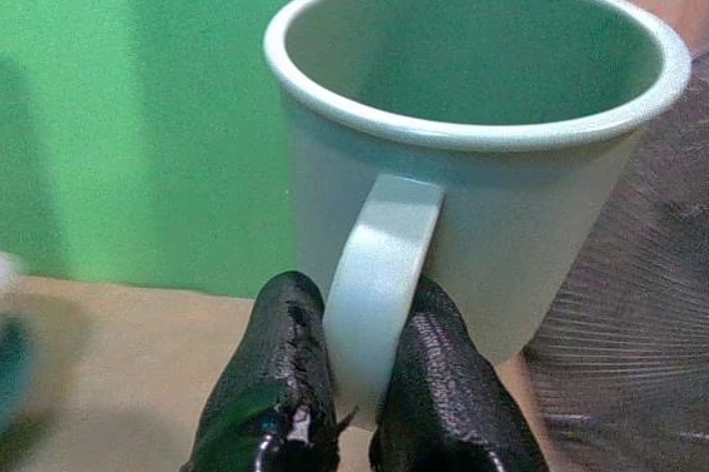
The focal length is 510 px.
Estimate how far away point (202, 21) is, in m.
0.322
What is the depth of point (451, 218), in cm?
8.4
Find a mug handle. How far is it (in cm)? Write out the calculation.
Position in the image: (381, 261)
Opposite edges: (339, 403), (406, 178)
Size in the image = √((406 − 339)² + (403 − 178)²) = 235 px
Real size ≈ 3.6 cm
Depth = focal length × real size ÷ size in the image = 510 × 3.6 ÷ 235 = 7.8 cm
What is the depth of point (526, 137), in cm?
7.2
